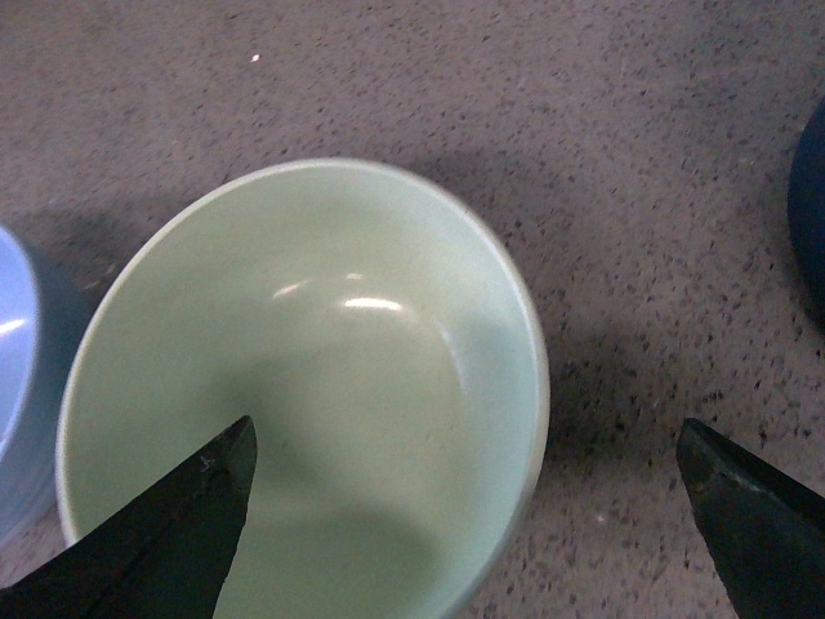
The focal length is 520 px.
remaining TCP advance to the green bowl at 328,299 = 7.8 cm.
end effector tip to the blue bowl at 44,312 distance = 13.9 cm.
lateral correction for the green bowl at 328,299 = Left.
